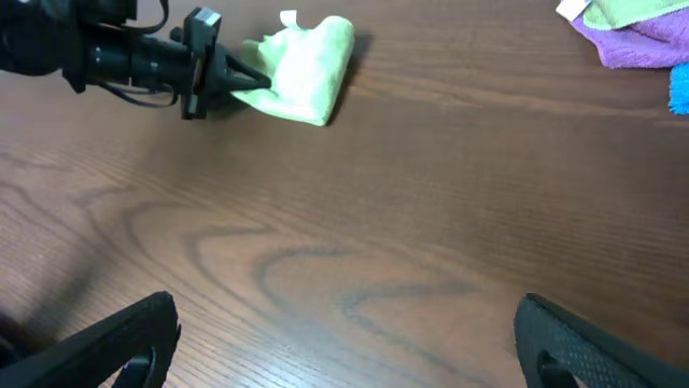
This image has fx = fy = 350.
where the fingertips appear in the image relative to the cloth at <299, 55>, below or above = below
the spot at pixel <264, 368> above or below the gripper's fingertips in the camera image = below
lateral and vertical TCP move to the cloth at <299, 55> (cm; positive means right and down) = [-5, -5]
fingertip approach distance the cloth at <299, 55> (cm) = 36
